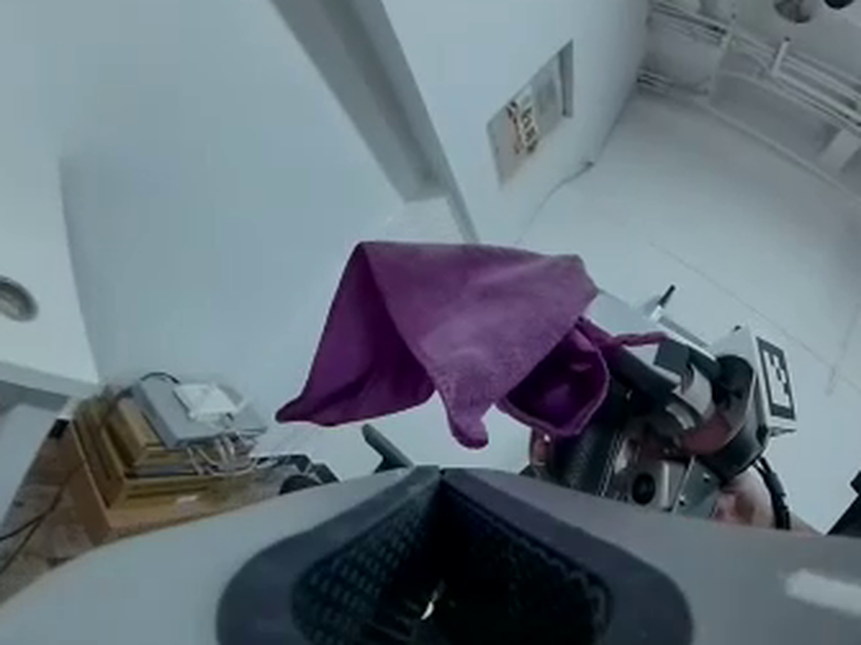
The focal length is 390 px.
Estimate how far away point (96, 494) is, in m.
0.711
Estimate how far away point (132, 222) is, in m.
0.748
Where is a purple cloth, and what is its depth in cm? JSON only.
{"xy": [474, 325], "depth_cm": 16.4}
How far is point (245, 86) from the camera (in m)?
0.770
